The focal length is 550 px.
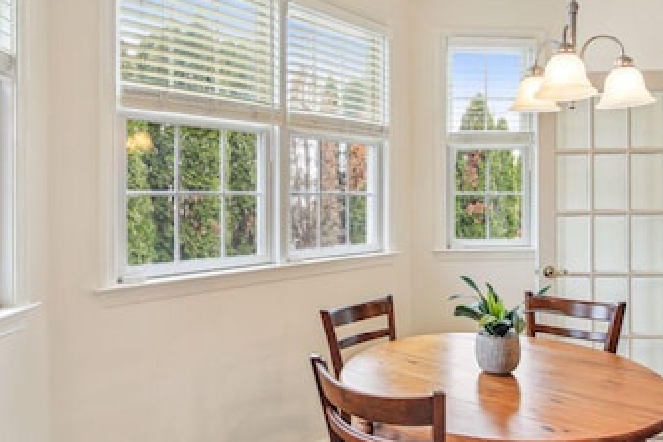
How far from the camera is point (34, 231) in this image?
6.30 ft

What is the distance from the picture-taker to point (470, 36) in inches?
137

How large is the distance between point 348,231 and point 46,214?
5.44ft

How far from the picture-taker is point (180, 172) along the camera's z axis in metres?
2.44

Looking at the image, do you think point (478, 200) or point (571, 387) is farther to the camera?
point (478, 200)

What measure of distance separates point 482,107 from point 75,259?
2.58 metres

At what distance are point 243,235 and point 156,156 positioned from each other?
562 millimetres

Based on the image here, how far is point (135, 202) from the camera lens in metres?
2.29

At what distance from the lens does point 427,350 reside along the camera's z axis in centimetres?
213

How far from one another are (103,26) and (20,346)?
3.86ft

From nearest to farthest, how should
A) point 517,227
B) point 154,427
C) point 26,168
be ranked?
1. point 26,168
2. point 154,427
3. point 517,227

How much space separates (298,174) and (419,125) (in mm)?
1024

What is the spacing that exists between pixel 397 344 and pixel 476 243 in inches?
59.8

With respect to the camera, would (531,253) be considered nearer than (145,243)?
No

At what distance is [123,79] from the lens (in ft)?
7.29

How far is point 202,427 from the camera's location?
246 cm

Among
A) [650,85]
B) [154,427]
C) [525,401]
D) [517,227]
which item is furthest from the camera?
[517,227]

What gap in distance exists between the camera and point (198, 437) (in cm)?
245

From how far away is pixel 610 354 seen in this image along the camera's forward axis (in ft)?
6.76

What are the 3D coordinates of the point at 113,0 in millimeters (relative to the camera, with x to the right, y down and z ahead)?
(-820, -840, 2165)

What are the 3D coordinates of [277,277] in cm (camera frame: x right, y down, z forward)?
(-26, 28, 274)

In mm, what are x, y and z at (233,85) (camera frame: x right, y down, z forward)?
(-439, -625, 2576)

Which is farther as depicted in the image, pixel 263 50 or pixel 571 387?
pixel 263 50
